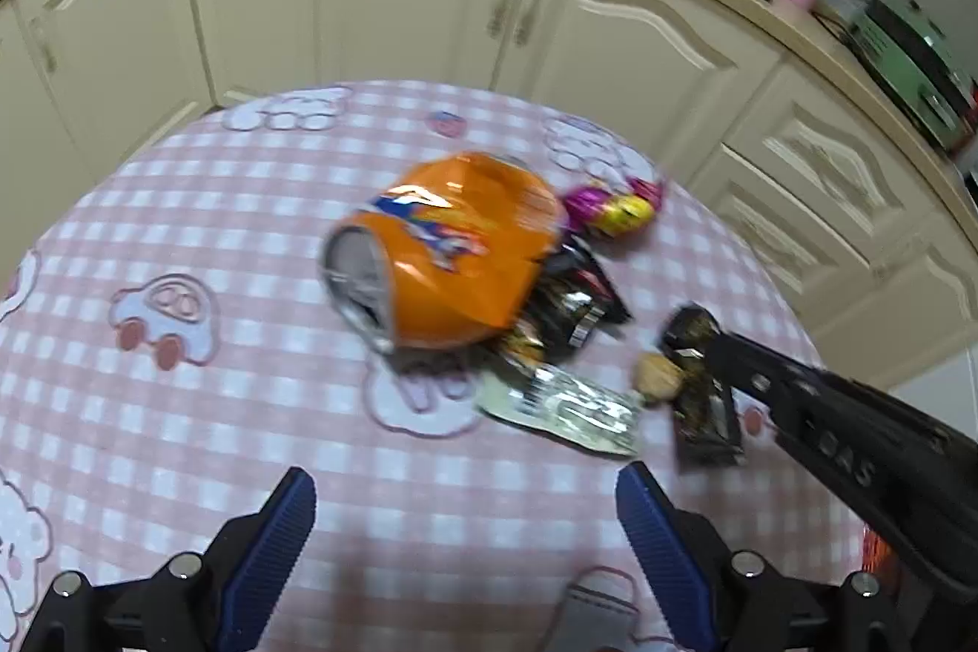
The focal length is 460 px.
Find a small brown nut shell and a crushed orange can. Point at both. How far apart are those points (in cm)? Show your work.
Small brown nut shell: at (661, 374), depth: about 19.7 cm
Crushed orange can: at (453, 248), depth: about 18.5 cm
Offset in the image plane: about 10.9 cm
Depth offset = 19.7 - 18.5 = 1.2 cm
Straight-line distance = sqrt(offset in the image plane^2 + depth offset^2) = sqrt(10.9^2 + 1.2^2) = 11.0 cm
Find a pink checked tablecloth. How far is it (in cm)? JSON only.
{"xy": [164, 449], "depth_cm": 16.0}
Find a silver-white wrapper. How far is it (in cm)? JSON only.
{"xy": [564, 408], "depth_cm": 19.8}
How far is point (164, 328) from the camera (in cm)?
18.0
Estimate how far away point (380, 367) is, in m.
0.192
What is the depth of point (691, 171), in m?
0.705
